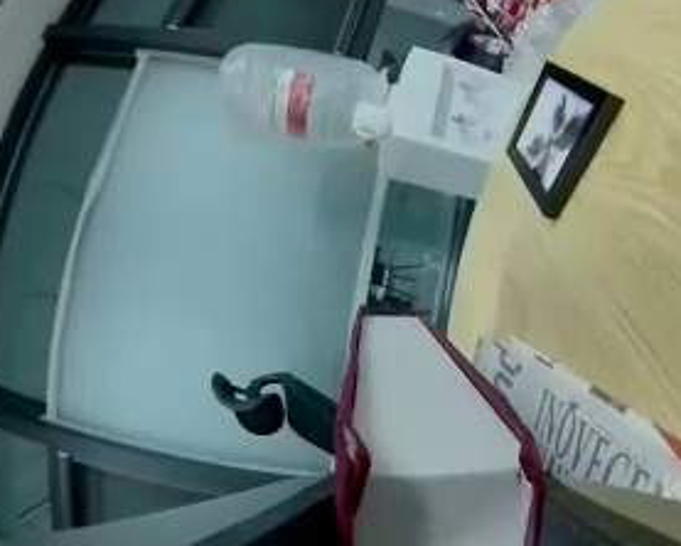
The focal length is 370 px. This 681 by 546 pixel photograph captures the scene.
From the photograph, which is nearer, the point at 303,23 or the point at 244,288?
the point at 244,288

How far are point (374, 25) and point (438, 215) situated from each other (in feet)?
3.143

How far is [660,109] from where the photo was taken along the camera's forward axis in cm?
17.0

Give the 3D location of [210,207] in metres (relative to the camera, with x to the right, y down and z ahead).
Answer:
(-0.527, -0.260, 1.535)

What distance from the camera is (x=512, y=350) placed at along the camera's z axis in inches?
10.34

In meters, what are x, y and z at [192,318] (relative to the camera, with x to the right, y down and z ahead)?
(-0.581, 0.171, 1.484)

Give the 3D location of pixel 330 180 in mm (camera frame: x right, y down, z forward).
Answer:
(-48, -380, 1558)

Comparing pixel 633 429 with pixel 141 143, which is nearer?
pixel 633 429

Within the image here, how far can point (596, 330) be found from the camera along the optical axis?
20.3 cm

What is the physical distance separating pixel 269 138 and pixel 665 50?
41.63 inches

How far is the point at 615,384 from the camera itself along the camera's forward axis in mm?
174

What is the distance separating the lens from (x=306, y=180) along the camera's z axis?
1557 mm

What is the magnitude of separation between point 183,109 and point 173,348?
984mm

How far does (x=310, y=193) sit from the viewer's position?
1.551 meters

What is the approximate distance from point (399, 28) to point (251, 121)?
4.520 feet

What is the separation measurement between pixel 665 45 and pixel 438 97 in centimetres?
81.5

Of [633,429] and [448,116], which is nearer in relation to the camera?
[633,429]

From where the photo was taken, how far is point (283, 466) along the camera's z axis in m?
1.416

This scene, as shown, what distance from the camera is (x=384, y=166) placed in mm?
1110

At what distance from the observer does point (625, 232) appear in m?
0.190

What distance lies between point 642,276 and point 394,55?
2.096 metres

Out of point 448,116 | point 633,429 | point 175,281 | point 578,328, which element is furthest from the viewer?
point 175,281

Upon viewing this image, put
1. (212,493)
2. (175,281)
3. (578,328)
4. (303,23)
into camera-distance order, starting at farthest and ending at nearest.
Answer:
(303,23)
(175,281)
(212,493)
(578,328)
